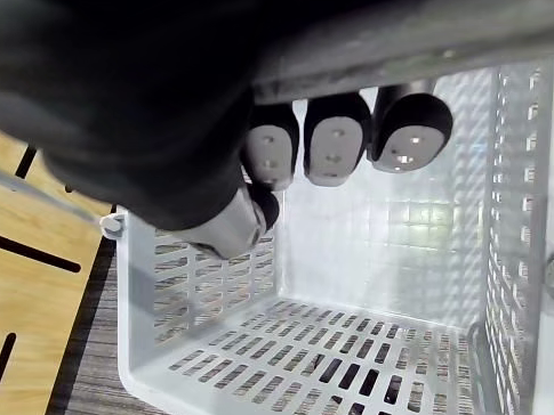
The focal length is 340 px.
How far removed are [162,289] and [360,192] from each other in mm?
214

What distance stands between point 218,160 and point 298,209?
0.32 meters

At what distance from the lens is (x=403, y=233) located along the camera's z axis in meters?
0.35

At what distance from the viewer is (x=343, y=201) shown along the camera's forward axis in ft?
1.21

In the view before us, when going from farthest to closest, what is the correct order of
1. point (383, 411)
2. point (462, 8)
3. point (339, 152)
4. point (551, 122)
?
point (383, 411)
point (551, 122)
point (339, 152)
point (462, 8)

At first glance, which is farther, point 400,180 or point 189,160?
point 400,180

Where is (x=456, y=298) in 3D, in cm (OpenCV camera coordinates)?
(16.7, 8.4, 33.1)

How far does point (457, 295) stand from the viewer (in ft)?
1.08

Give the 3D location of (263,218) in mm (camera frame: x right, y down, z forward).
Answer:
(-5, 3, 113)

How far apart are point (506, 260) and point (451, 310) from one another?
4.51 inches

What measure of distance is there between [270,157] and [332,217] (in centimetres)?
28.5

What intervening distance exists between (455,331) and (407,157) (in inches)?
11.24

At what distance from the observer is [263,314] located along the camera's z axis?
14.23 inches

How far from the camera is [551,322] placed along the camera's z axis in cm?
13.6

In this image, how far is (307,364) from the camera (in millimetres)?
278

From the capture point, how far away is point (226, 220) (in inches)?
3.52

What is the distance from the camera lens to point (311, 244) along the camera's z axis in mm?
388

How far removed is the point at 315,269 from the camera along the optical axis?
38.9 centimetres

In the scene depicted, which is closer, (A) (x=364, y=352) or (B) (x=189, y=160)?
(B) (x=189, y=160)

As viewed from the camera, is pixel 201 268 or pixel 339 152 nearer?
pixel 339 152

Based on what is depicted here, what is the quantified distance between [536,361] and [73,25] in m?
0.18

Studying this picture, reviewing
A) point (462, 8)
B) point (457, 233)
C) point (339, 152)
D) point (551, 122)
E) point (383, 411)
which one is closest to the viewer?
point (462, 8)

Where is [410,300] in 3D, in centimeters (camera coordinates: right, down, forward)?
(13.2, 9.2, 34.9)
